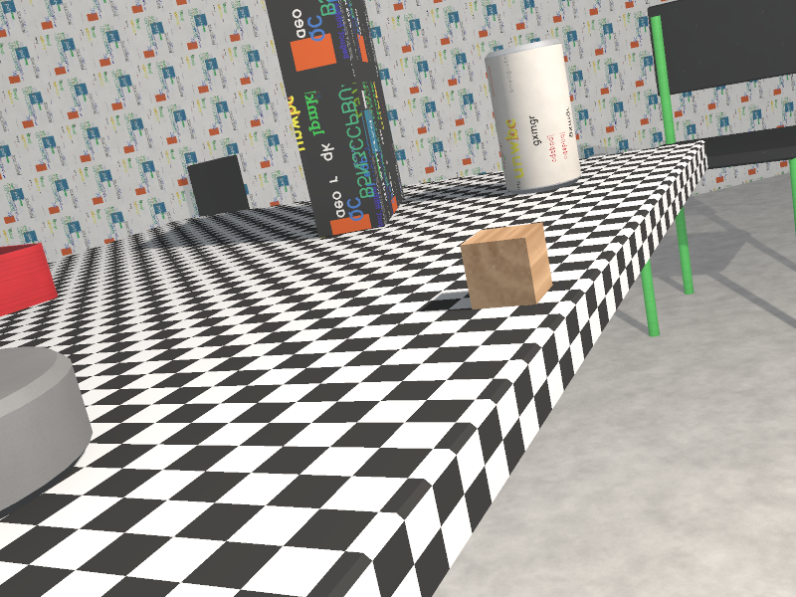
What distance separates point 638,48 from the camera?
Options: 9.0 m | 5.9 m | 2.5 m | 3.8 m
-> 3.8 m
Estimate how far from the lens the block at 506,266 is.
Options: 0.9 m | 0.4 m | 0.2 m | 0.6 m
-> 0.4 m
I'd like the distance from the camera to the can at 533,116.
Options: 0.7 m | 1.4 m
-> 0.7 m
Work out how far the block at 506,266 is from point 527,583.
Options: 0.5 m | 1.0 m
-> 1.0 m
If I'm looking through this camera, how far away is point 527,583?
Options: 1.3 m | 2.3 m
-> 1.3 m
